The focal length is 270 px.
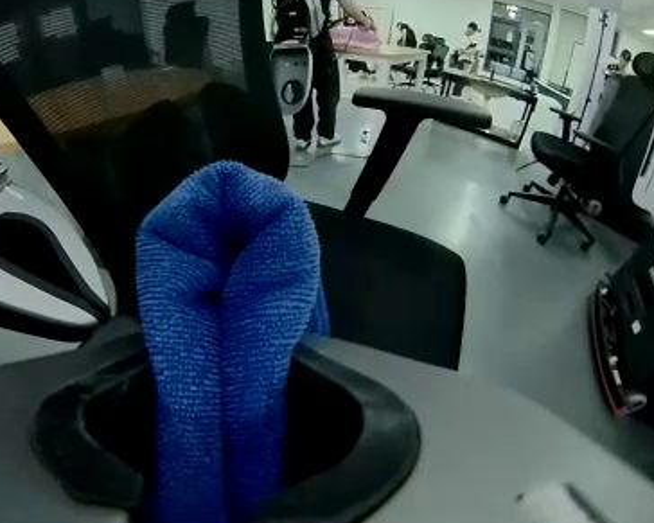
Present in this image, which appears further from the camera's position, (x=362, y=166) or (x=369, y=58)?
(x=362, y=166)

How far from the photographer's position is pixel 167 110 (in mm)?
276

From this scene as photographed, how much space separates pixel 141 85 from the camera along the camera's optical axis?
232mm

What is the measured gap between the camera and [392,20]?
16.301 feet

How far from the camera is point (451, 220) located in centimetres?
163.4

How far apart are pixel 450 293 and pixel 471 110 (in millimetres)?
321

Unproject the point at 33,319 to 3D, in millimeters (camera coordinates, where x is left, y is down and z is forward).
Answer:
(135, 39, 84)

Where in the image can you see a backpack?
[309,13]

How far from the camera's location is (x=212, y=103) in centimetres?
33.3

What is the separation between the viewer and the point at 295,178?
5.737 ft

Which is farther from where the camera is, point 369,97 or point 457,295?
point 457,295

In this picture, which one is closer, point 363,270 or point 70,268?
point 70,268

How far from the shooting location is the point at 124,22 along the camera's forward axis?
178 millimetres

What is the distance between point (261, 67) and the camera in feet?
1.275

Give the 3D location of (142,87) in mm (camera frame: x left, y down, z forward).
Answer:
(217, -213, 235)

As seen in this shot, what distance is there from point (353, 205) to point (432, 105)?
28.1 centimetres

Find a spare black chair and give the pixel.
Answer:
(574,166)

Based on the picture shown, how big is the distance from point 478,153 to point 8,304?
2.945 meters

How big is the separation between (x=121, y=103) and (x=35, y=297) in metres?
0.267
